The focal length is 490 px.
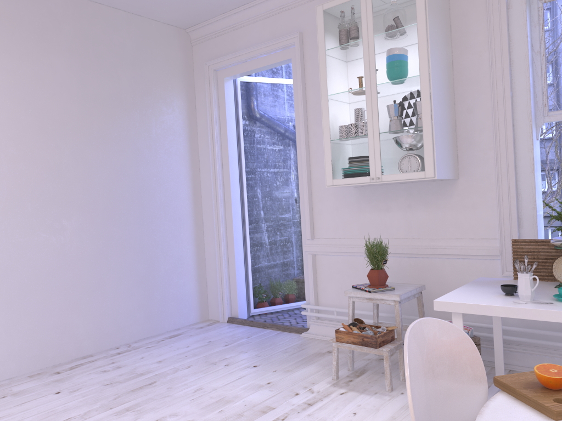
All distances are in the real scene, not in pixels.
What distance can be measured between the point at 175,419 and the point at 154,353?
1.32 meters

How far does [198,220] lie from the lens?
491 cm

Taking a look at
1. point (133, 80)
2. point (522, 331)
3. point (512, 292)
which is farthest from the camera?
point (133, 80)

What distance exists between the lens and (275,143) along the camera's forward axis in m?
5.07

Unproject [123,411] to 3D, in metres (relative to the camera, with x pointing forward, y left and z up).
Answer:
(2.79, 0.90, -1.16)

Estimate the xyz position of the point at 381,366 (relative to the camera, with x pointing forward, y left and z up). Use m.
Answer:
(3.29, -0.68, -1.05)

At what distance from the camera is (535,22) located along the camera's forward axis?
3082 millimetres

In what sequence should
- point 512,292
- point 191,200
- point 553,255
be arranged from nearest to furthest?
point 512,292, point 553,255, point 191,200

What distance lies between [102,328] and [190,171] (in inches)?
66.4

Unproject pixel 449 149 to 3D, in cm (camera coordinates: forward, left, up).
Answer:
(319, -110, 40)

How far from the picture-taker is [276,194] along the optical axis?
506 cm

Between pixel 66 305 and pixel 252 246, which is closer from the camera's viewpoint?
pixel 66 305

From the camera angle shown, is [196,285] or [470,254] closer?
[470,254]

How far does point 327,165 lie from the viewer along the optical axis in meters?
3.49

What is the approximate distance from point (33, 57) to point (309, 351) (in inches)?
121

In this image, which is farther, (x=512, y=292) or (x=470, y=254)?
(x=470, y=254)

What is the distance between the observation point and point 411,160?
3092 millimetres

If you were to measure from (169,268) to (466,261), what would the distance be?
2665mm

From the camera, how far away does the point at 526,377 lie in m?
1.27

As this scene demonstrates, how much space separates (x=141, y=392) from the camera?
10.1 ft

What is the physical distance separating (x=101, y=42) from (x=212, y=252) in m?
2.17

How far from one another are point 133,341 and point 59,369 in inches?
29.0

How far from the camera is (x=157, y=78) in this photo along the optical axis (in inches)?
180
